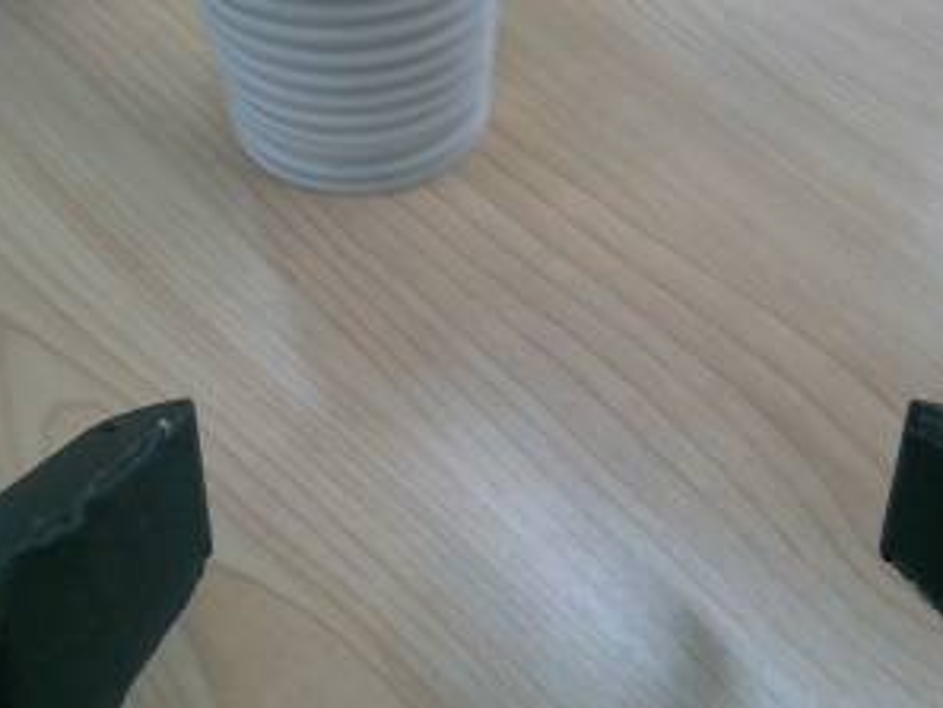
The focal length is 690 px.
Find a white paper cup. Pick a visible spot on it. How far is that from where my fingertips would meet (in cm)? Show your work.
Where the fingertips would meet: at (535, 420), depth: about 11.2 cm
White paper cup: at (354, 74), depth: about 15.4 cm
Ahead = object depth - fingertip depth = 15.4 - 11.2 = 4.2 cm
Right of the fingertips: about -3.7 cm
Down from the fingertips: about -7.5 cm
Distance = sqrt(ahead^2 + right^2 + down^2) = sqrt(4.2^2 + (-3.7)^2 + (-7.5)^2) = 9.4 cm
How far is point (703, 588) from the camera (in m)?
0.131
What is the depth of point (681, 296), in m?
0.168
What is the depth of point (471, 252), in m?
0.173
